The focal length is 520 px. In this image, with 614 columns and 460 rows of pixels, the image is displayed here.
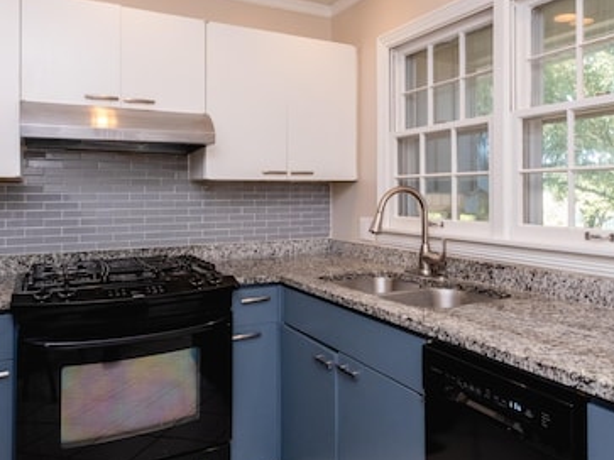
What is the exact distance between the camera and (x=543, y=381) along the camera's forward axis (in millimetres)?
1147

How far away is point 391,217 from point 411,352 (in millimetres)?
1342

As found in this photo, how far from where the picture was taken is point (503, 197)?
2.08 meters

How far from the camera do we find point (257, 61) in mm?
2660

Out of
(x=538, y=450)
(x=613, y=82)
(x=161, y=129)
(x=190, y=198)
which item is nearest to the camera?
(x=538, y=450)

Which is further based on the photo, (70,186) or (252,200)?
(252,200)

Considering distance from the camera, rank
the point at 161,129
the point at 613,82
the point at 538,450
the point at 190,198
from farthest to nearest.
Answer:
the point at 190,198, the point at 161,129, the point at 613,82, the point at 538,450

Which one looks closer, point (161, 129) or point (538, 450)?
point (538, 450)

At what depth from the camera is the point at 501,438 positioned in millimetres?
1253

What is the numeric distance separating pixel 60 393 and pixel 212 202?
1.31 metres

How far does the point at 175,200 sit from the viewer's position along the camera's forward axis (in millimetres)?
2837

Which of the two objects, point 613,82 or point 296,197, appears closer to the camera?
point 613,82

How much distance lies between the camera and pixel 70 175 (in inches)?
102

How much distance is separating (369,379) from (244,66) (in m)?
1.68

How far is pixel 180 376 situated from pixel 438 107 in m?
1.71

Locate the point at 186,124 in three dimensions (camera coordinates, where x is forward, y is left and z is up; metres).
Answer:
(2.40, 0.55, 0.49)

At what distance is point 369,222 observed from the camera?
290 cm

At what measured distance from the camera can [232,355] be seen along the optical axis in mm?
2266

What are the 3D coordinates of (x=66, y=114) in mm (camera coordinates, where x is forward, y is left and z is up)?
(2186, 998, 486)

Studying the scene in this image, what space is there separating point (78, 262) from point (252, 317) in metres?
0.92

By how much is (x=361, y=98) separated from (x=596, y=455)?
2.28m

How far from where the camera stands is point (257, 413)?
236 cm

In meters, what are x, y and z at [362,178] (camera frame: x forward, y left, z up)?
(2.97, -0.32, 0.30)
